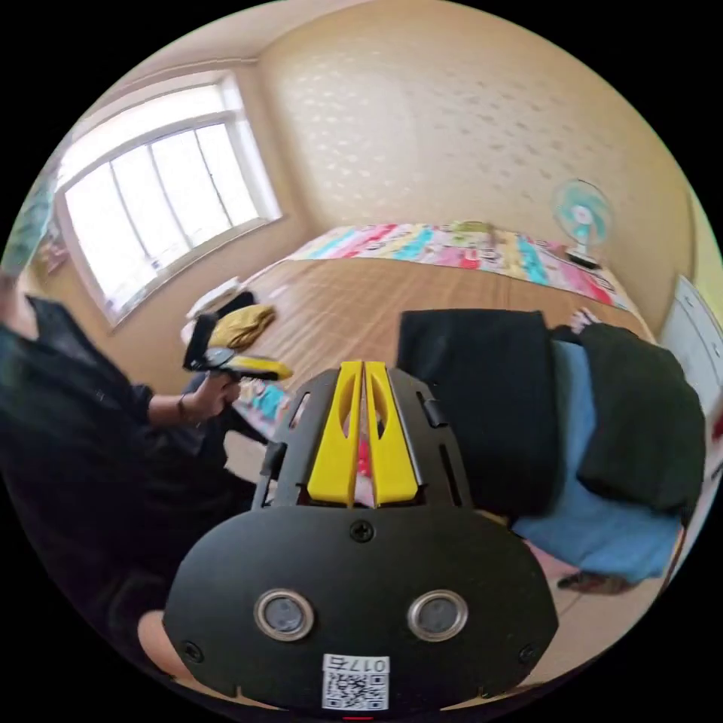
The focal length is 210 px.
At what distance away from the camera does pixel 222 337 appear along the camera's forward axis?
2.652 ft
